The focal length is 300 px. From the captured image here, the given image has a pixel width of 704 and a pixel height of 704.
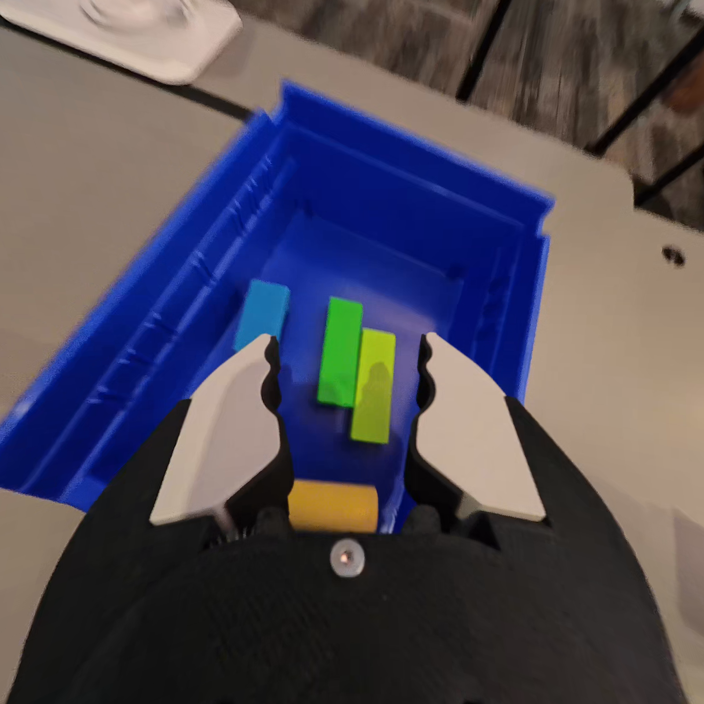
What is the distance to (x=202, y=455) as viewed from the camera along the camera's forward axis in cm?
7.2

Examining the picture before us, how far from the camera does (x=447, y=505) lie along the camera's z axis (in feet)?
0.219

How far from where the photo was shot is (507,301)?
0.682ft

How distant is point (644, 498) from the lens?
28.8 centimetres

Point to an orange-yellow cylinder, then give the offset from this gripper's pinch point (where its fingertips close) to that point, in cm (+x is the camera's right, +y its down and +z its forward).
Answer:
(333, 506), offset (-1.0, 10.0, 3.3)

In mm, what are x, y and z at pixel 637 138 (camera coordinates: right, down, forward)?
(1652, -1236, 1707)

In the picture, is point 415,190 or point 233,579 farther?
point 415,190

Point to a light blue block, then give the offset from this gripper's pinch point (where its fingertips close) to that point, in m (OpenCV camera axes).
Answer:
(263, 312), offset (-0.066, -0.023, 0.080)

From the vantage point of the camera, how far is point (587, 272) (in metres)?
0.335

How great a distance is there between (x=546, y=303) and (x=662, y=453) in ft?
0.642

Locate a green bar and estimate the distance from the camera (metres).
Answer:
(339, 350), 0.241 metres

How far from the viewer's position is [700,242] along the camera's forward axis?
433mm

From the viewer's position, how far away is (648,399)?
325 mm

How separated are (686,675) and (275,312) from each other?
1.466 ft

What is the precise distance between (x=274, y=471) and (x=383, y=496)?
0.182 m

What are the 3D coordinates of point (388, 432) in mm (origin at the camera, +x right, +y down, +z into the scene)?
(28, 61, 226)

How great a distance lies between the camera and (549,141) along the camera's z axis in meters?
0.400

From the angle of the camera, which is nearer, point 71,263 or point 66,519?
point 66,519

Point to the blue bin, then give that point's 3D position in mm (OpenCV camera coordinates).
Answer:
(381, 152), at (22, -151, 224)

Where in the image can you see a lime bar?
[373, 384]

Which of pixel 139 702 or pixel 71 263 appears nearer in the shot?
pixel 139 702

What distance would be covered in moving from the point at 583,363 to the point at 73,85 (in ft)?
1.966
